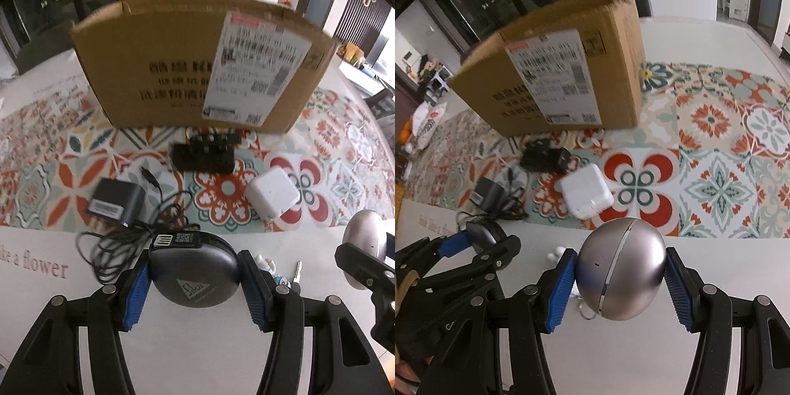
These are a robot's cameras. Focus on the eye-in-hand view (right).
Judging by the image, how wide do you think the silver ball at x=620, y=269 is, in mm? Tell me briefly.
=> The width of the silver ball at x=620, y=269 is 50 mm.
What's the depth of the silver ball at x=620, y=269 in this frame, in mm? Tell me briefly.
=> Seen from the camera, the silver ball at x=620, y=269 lies at a depth of 95 mm.
